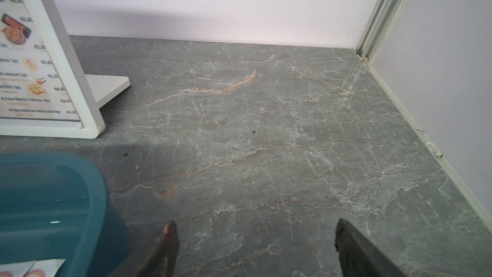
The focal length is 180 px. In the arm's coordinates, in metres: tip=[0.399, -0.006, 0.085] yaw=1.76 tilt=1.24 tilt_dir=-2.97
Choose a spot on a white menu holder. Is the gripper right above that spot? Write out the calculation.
White menu holder: pixel (55, 108)
Where the gripper would land: (253, 262)
Error right in the picture: about -0.207 m
Error up in the picture: about 0.114 m
Picture right, in the arm's axes = (cos(yaw), sin(yaw)) = (cos(1.76), sin(1.76)) = (-0.188, 0.982)
Picture up, in the arm's axes = (-sin(yaw), cos(yaw)) = (-0.982, -0.188)
Move = error right * picture right + error up * picture up = -0.207 * (-0.188, 0.982) + 0.114 * (-0.982, -0.188) = (-0.073, -0.225) m
New position = tip + move = (0.399, -0.006) + (-0.073, -0.225) = (0.326, -0.231) m
Length of the move = sqrt((-0.073)^2 + (-0.225)^2) = 0.237 m
Lined up (within 0.02 m)? 0.237 >= 0.02, so no
